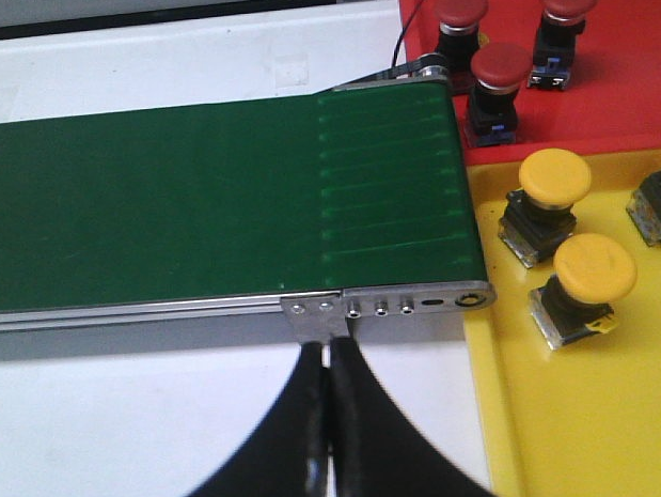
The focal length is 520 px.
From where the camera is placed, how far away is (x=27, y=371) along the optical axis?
1.174 feet

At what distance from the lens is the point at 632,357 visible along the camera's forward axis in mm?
315

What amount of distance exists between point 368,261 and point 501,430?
4.41 inches

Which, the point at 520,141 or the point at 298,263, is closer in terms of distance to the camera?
the point at 298,263

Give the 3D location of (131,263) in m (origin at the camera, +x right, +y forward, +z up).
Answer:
(-0.115, 0.304, -0.009)

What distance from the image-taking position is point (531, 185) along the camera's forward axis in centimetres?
29.3

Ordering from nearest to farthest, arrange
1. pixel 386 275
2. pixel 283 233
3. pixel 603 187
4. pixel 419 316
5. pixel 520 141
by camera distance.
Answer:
pixel 386 275, pixel 283 233, pixel 419 316, pixel 603 187, pixel 520 141

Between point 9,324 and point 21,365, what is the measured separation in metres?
0.072

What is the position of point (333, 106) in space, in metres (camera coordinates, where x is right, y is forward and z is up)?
(0.002, 0.348, 0.094)

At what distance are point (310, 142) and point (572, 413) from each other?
222mm

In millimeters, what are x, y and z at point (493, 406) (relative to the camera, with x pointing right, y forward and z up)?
(88, 288, -85)

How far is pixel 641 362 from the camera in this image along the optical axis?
0.313m

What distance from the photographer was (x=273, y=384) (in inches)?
13.16

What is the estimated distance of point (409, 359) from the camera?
13.09 inches

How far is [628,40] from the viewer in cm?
44.2

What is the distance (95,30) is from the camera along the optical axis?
0.535m

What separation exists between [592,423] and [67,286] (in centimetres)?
30.5

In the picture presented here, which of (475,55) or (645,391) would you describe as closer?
(645,391)

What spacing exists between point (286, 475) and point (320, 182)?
261 millimetres

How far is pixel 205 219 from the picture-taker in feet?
1.028

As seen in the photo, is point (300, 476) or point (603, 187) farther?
point (603, 187)

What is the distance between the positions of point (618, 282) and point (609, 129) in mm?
187

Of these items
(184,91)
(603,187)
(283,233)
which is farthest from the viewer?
(184,91)
